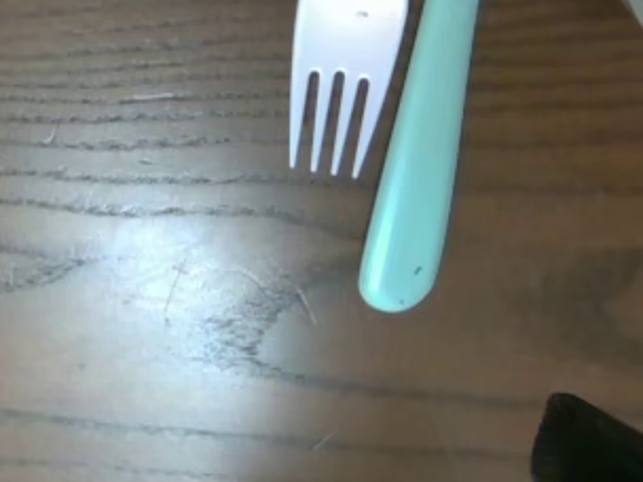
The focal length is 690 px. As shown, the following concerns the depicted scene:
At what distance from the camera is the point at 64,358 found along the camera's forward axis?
0.678ft

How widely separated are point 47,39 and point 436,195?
0.350 ft

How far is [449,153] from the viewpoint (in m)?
0.178

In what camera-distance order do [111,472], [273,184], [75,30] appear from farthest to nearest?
1. [111,472]
2. [273,184]
3. [75,30]

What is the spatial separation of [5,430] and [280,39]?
0.515ft

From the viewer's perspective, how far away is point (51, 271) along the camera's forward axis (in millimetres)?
193

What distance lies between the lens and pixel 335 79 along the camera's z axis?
0.564 feet

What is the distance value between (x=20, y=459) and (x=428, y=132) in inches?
6.75

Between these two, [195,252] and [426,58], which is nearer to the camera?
[426,58]

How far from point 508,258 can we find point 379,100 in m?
0.060

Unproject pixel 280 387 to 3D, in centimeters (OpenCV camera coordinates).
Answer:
(-1.4, 4.5, 21.6)

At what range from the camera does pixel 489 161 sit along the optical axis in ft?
0.610

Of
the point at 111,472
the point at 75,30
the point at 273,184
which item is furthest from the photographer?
the point at 111,472

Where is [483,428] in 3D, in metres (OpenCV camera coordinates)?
(0.048, 0.057, 0.226)

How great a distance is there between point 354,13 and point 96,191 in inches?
3.26

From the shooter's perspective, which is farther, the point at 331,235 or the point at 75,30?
the point at 331,235

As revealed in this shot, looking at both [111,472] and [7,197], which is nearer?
[7,197]

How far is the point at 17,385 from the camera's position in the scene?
21.1 centimetres

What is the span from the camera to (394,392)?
218 mm

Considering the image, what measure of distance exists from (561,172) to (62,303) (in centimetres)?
14.3

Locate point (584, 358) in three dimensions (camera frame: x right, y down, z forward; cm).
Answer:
(7.4, 3.3, 21.6)

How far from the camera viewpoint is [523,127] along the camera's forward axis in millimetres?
182

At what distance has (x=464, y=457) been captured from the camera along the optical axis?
232 mm
